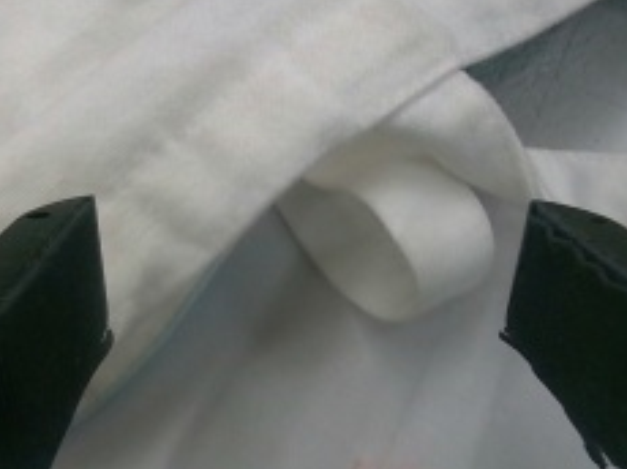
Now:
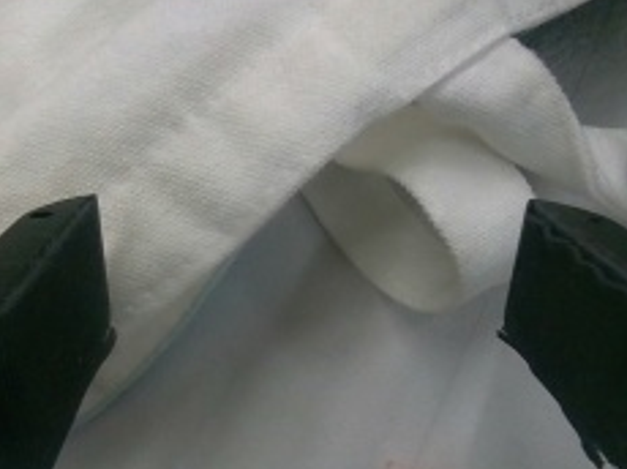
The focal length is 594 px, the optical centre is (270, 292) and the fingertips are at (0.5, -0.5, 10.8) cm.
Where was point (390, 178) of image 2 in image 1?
[355, 197]
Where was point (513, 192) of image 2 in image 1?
[467, 210]
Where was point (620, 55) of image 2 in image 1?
[577, 81]
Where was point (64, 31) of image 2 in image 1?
[56, 61]
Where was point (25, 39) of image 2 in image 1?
[21, 70]
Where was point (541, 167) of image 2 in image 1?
[492, 187]
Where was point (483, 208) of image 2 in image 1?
[440, 225]
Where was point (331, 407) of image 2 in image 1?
[304, 411]
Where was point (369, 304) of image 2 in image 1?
[340, 314]
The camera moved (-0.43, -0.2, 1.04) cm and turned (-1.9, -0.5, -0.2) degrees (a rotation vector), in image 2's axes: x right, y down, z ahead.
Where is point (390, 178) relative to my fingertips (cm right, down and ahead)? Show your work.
Match in image 1: (355, 197)
Lens distortion: small
With the camera's turn undone = (355, 197) rotated by (1.9, 0.5, 0.2) degrees = (361, 177)
Disparity in x = 361 − 390 = -29 px
Pixels from centre = 361 − 270 = 91 px
Depth = (focal length × move right − pixels from centre × move ahead) ÷ disparity = (594 × (-0.43) − 91 × 1.04) ÷ (-29) = (-255.42 − 94.64) ÷ (-29) = -350.06 ÷ (-29) = 12.1 cm
Right of the camera = (x − centre x) × depth ÷ focal length = (390 − 270) × 12.1 ÷ 594 = 2.4 cm
Down from the camera = (y − centre y) × depth ÷ focal length = (178 − 292) × 12.1 ÷ 594 = -2.3 cm
From the fingertips = (right, down, depth) − fingertips = (2.4, -2.3, 12.1) − (0.5, -0.5, 10.8) = (1.9, -1.8, 1.3) cm
Between the fingers? no
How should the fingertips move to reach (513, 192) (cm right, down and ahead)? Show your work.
Match in image 1: (467, 210)
Lens distortion: small
With the camera's turn undone = (467, 210) rotated by (1.9, 0.5, 0.2) degrees = (474, 190)
Disparity in x = 474 − 513 = -39 px
Pixels from centre = 474 − 270 = 204 px
Depth = (focal length × move right − pixels from centre × move ahead) ÷ disparity = (594 × (-0.43) − 204 × 1.04) ÷ (-39) = (-255.42 − 212.16) ÷ (-39) = -467.58 ÷ (-39) = 12.0 cm
Right of the camera = (x − centre x) × depth ÷ focal length = (513 − 270) × 12.0 ÷ 594 = 4.9 cm
Down from the camera = (y − centre y) × depth ÷ focal length = (192 − 292) × 12.0 ÷ 594 = -2.0 cm
From the fingertips = (right, down, depth) − fingertips = (4.9, -2.0, 12.0) − (0.5, -0.5, 10.8) = (4.4, -1.5, 1.2) cm
Between the fingers? no
